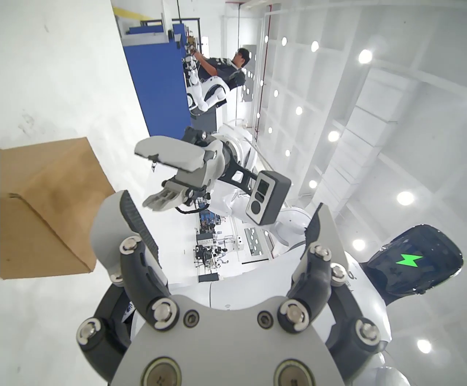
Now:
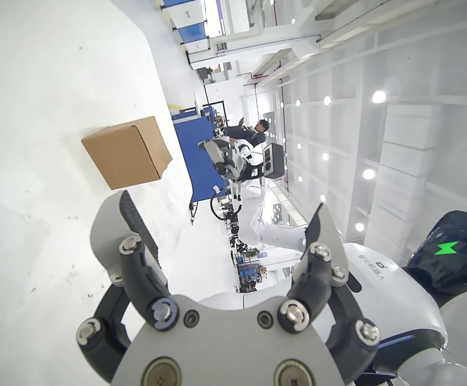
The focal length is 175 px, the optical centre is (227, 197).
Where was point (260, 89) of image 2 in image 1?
[245, 11]
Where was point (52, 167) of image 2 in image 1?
out of view
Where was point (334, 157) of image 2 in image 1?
[306, 113]
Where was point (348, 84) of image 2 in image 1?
[339, 33]
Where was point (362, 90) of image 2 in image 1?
[351, 44]
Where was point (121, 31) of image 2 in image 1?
out of view
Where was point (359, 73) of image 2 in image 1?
[353, 22]
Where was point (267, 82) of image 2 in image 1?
[255, 6]
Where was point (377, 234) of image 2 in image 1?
[325, 192]
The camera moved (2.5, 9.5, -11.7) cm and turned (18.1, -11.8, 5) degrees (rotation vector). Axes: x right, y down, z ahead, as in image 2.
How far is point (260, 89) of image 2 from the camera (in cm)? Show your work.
Same point in image 1: (245, 11)
Lens distortion: too large to triangulate
Depth ~ 689.2 cm
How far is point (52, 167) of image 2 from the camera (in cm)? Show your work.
Same point in image 1: out of view, so can't triangulate
Depth ~ 17.7 cm
